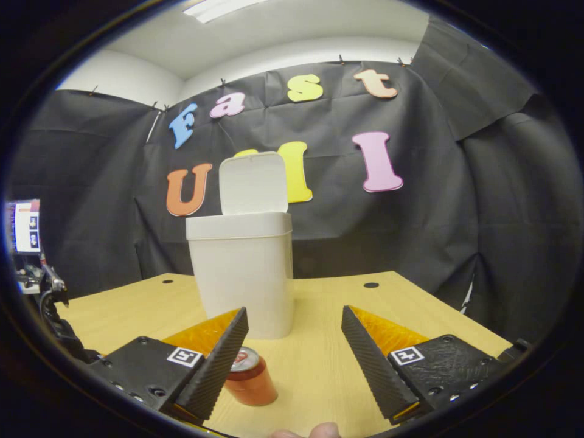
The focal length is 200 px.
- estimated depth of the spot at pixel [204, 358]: 63 millimeters
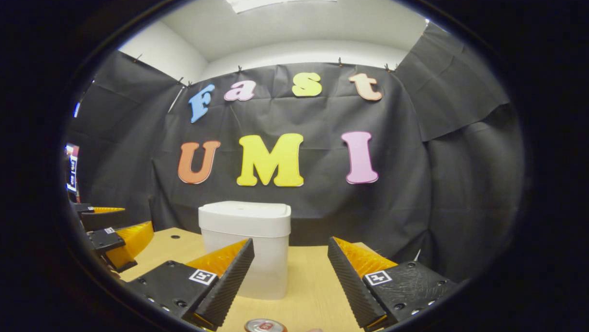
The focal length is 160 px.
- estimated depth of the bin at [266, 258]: 265 millimeters
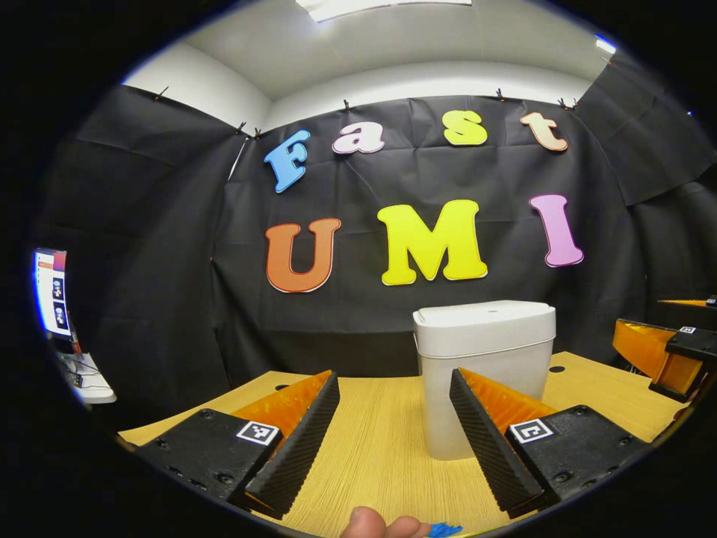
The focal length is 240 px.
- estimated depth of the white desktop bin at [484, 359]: 221 millimeters
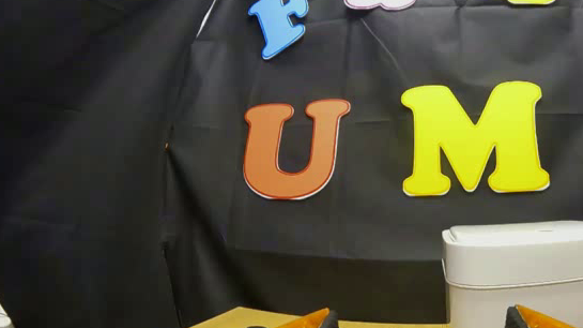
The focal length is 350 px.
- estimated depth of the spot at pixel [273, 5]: 1033 millimeters
